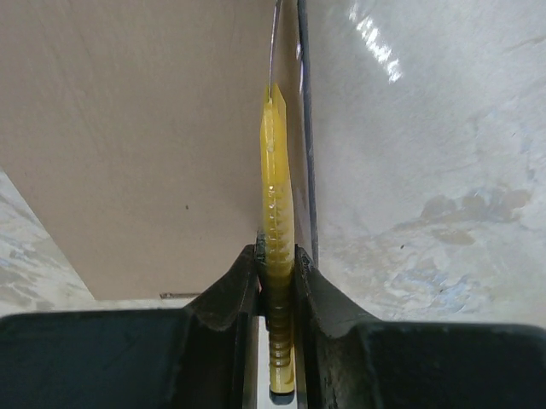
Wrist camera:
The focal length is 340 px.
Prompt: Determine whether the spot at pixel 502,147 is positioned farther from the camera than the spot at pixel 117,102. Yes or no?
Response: yes

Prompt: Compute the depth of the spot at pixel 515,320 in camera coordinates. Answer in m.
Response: 0.260 m

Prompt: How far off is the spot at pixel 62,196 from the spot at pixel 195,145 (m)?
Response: 0.070 m

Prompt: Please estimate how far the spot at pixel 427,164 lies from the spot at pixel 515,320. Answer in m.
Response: 0.178 m

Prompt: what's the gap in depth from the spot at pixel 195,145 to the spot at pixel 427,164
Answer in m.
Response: 0.042 m

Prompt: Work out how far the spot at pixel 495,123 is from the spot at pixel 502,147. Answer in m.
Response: 0.015 m

